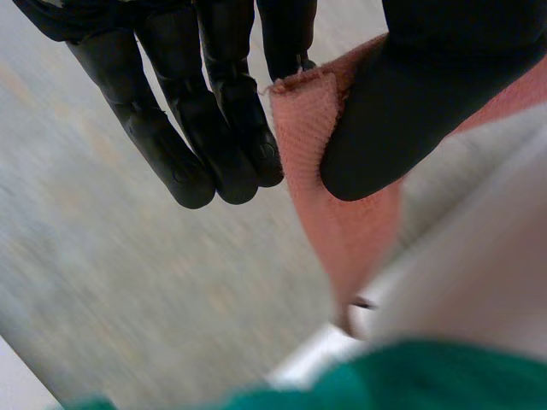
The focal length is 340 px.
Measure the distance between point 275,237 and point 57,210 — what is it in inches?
12.84

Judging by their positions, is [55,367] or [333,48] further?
[333,48]

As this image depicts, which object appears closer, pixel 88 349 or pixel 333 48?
pixel 88 349

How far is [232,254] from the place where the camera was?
0.500 meters

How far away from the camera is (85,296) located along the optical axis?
0.480m

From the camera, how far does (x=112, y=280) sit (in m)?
0.483

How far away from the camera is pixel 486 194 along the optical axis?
56.2 centimetres

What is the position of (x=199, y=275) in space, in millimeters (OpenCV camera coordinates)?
(-110, 99, 493)

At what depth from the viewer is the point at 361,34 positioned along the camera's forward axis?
61.5cm

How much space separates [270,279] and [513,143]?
1.730 feet

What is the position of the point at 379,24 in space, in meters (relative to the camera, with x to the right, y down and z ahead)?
(0.198, -0.345, 0.624)

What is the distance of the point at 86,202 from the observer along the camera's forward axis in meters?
0.498

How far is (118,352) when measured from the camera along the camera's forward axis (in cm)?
48.0

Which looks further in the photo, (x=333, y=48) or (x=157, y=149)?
(x=333, y=48)

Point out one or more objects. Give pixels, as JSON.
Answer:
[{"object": "orange towel", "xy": [306, 162]}]

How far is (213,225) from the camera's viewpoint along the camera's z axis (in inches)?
19.53

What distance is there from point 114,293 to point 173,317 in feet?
0.304

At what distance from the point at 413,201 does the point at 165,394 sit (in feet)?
1.654
